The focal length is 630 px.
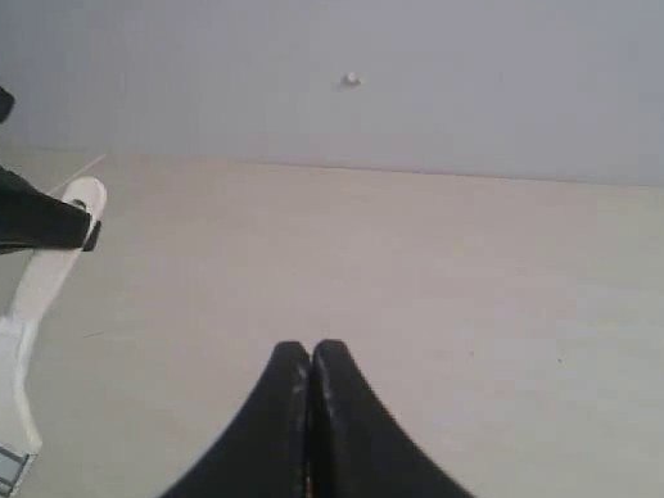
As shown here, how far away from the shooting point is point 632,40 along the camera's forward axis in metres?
0.57

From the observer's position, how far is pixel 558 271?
0.57m

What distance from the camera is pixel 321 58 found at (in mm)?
714

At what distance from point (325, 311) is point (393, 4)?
319 millimetres

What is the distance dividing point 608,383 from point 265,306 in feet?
0.99

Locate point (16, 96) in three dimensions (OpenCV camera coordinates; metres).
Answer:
(-0.505, -0.243, 0.988)

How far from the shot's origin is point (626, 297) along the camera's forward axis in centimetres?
53.3

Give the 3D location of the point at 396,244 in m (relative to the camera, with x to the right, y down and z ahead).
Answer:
(0.066, -0.005, 0.654)

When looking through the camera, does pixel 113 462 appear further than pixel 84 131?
No

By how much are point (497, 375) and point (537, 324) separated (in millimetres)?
63

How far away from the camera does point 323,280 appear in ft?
2.07

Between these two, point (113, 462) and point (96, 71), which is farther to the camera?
point (96, 71)

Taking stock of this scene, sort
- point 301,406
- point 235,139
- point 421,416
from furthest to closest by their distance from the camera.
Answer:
point 235,139 > point 421,416 > point 301,406

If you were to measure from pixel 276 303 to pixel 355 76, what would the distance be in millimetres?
278

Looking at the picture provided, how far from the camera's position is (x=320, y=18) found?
26.84 inches

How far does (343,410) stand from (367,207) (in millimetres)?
632

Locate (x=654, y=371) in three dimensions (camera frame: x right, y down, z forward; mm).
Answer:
(229, 87, 472)

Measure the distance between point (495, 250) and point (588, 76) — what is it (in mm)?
187

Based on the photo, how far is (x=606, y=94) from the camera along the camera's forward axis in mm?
607

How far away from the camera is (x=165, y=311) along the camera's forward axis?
2.104 ft

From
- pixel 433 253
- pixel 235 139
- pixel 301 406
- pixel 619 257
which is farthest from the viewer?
pixel 235 139

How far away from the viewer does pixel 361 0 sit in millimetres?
649

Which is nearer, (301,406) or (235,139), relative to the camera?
(301,406)
